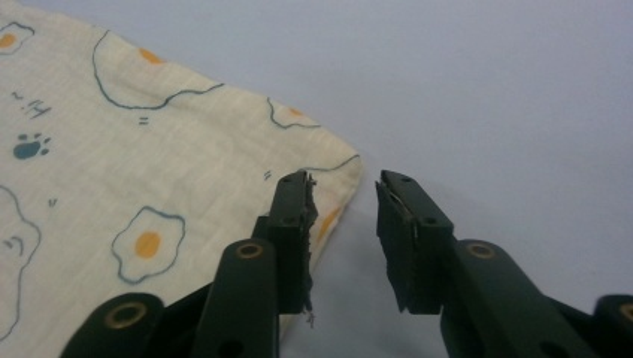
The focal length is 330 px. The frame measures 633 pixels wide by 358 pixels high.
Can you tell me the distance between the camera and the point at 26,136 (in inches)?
6.09

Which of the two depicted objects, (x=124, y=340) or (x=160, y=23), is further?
(x=160, y=23)

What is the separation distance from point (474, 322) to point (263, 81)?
0.463ft

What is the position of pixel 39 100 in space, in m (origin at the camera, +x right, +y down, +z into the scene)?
(-0.142, -0.040, 0.166)

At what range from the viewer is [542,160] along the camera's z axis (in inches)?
5.29

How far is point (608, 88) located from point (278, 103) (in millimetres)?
154

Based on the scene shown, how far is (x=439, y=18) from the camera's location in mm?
178

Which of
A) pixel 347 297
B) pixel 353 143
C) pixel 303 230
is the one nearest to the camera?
pixel 303 230

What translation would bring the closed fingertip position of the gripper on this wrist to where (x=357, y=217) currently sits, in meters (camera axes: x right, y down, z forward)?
(0.007, 0.008, 0.014)

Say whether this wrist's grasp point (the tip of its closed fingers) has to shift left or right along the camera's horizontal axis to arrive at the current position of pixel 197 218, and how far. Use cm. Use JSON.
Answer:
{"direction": "left", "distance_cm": 5.6}

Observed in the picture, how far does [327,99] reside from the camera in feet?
0.51

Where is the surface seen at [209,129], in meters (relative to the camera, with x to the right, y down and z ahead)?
(-0.049, -0.023, 0.151)

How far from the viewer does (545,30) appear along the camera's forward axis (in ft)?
0.56

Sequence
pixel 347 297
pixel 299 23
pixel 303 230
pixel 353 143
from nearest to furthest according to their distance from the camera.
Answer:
pixel 303 230
pixel 347 297
pixel 353 143
pixel 299 23

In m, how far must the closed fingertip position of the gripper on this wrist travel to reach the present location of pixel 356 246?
0.02

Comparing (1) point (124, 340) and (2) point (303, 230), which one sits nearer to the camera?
(1) point (124, 340)

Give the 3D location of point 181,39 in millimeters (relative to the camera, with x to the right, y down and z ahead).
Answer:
(-76, -79, 182)

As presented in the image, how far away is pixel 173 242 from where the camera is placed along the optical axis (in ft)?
0.41

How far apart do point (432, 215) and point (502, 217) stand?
0.215 feet

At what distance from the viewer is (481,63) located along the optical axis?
162 mm

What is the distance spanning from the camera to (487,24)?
17.4cm

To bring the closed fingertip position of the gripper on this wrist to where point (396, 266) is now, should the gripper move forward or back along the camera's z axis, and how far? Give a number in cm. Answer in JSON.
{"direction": "back", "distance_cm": 2.9}

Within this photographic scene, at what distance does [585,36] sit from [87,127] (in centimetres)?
25.4

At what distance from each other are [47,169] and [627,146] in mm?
252

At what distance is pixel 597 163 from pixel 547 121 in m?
0.03

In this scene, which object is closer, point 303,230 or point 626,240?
point 303,230

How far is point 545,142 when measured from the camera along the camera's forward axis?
138mm
